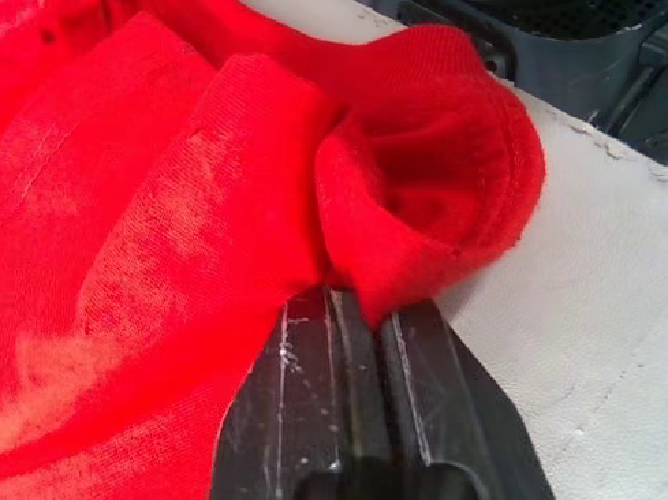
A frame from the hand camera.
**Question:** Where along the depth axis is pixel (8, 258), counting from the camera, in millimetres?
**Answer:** Approx. 116 mm.

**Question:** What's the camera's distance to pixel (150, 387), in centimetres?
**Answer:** Approx. 9.3 cm.

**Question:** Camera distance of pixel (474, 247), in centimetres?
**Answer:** Approx. 8.4 cm.

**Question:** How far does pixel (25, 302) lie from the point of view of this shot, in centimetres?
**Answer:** Approx. 10.6 cm.

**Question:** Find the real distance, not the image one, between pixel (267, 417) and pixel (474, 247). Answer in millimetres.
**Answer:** Approx. 43 mm.

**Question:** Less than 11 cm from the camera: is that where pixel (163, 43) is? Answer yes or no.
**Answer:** No.

